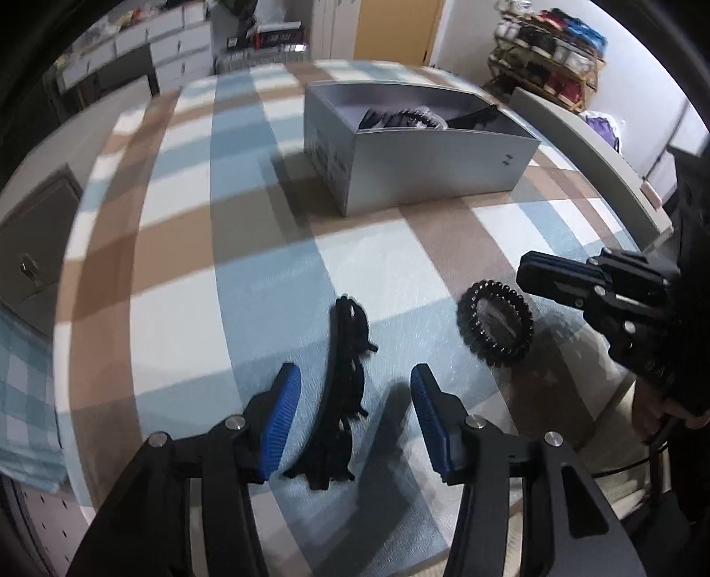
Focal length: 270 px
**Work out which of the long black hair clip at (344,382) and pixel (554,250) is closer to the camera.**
The closer one is the long black hair clip at (344,382).

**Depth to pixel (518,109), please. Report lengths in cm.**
The depth is 39.2 centimetres.

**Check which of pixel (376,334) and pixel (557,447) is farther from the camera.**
Pixel (376,334) sits farther back.

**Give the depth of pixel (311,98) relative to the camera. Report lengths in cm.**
Close to 14.8 centimetres.

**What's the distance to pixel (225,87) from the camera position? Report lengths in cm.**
Approximately 29.2 centimetres.

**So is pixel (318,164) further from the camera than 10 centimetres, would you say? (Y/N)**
Y

